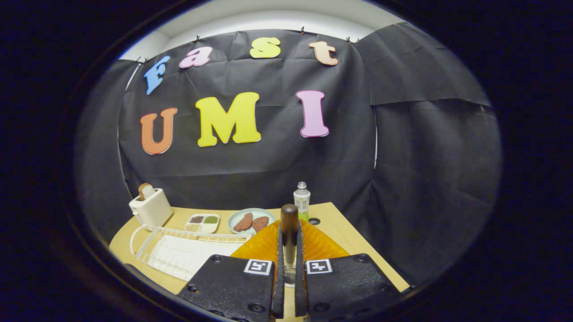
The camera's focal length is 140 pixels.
Quick one: point (335, 166) nearer the lens than point (253, 109)? -> no
Of point (287, 112) and point (312, 192), which sits deeper in the scene? -> point (312, 192)
what depth is point (371, 134) at
In inches, please. Round it. Don't use digits. -> thirty-two inches
Depth of point (201, 249) from the viewer (inches)? Round it. Don't use digits. -> thirteen inches
What's the z-distance of point (194, 78) from the camera (inches)? Round it. Don't use digits. -> twenty-one inches
How far are point (253, 109) and point (371, 134) from each other (inches)? Round it. Don't use digits. -> twenty-nine inches
What's the spatial distance between point (287, 112) and point (335, 166) (inches)? Round it. Don't use digits. -> seventeen inches
